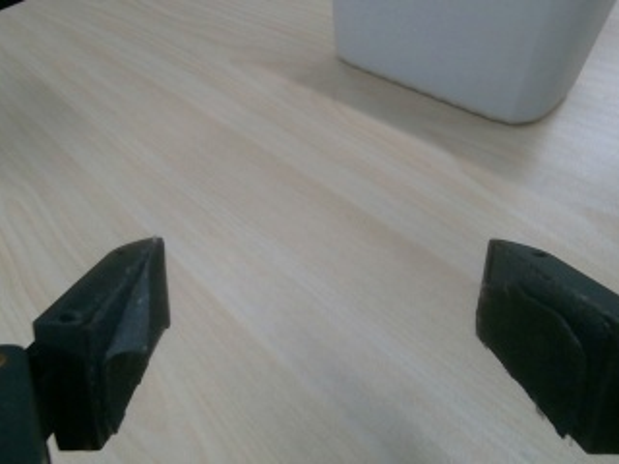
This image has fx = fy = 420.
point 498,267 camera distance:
9.3 centimeters.
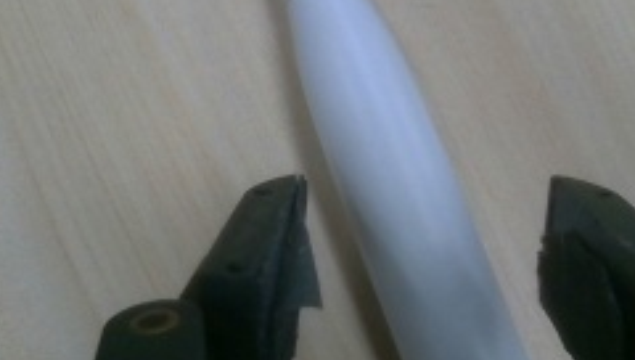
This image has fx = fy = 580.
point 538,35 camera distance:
14.7 centimeters.
